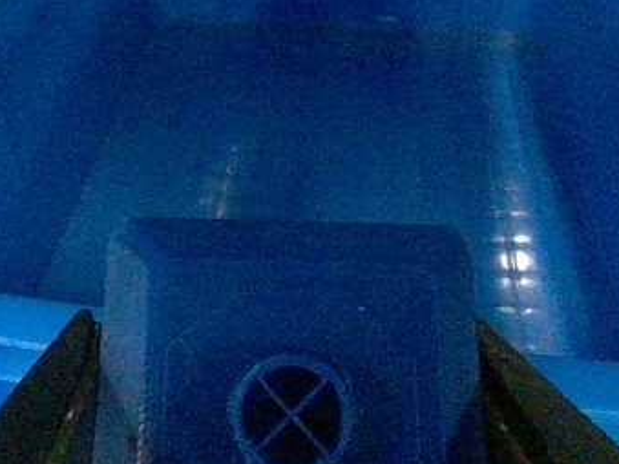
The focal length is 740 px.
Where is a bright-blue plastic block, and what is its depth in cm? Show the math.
Position in the image: (289, 419)
Opposite edges: (101, 394), (479, 394)
Apparent size = 479 - 101 = 378 px
True size ≈ 4.0 cm
Distance = focal length * true size / apparent size = 740 * 4.0 / 378 = 7.8 cm
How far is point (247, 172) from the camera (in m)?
0.478
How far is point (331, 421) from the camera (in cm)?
7.4
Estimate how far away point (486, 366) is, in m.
0.079
